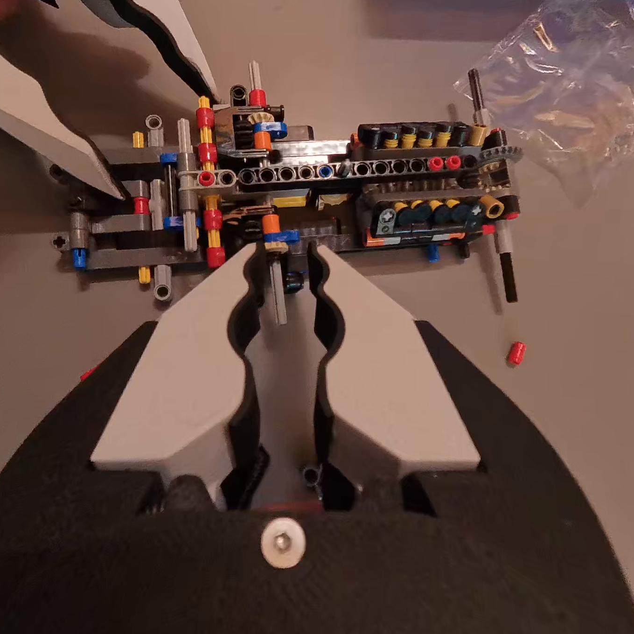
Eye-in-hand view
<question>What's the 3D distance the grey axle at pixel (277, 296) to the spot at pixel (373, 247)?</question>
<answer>About 5.6cm.</answer>
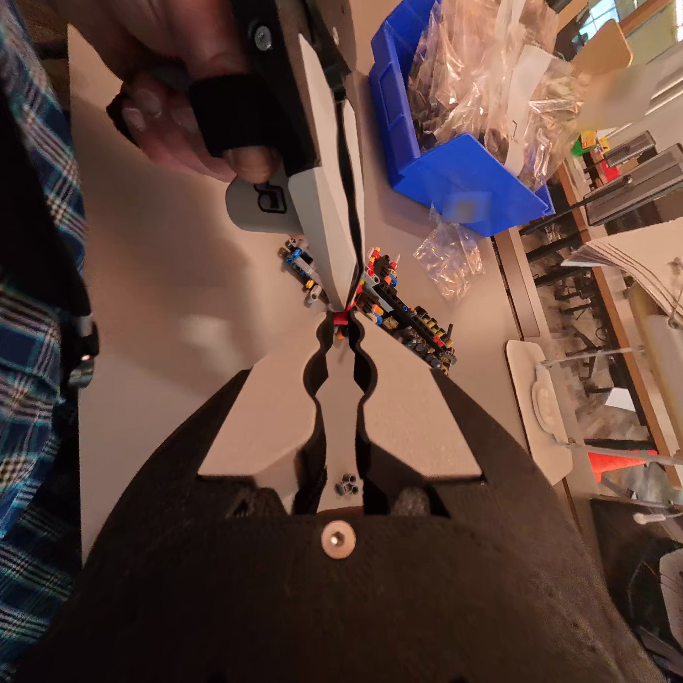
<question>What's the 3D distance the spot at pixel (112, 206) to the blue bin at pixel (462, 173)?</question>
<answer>About 35.2cm.</answer>
